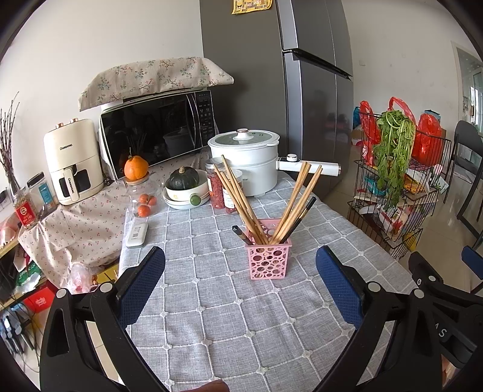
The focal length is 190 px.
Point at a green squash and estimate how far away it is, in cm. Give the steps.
Pixel: (183, 178)
Opposite edges: (182, 166), (182, 190)
Size in the image = 190 − 166 = 24 px
True size ≈ 7.6 cm
Depth = focal length × true size / size in the image = 190 × 7.6 / 24 = 60.2 cm
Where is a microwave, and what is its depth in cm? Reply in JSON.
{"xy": [158, 128], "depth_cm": 60.3}
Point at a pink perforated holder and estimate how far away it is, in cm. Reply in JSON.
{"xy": [267, 260], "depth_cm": 31.4}
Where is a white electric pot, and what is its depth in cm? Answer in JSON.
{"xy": [252, 151], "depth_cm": 51.7}
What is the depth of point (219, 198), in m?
0.552
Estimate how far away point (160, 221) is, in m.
0.534
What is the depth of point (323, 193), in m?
1.032
